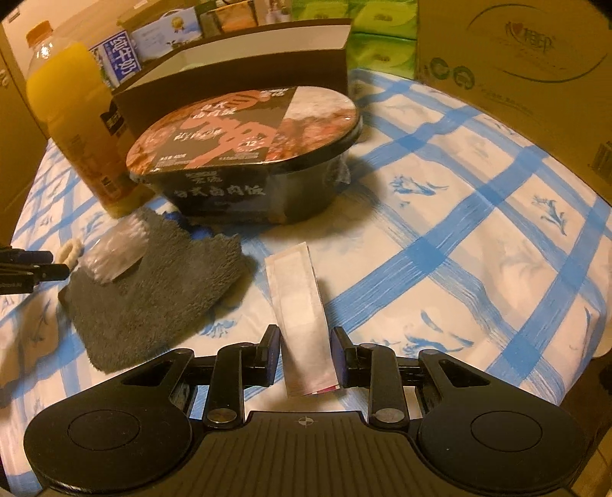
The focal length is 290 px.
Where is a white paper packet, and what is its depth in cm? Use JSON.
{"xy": [309, 370], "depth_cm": 14.0}
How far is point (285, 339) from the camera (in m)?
0.149
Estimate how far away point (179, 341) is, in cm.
20.0
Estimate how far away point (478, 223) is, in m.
0.222
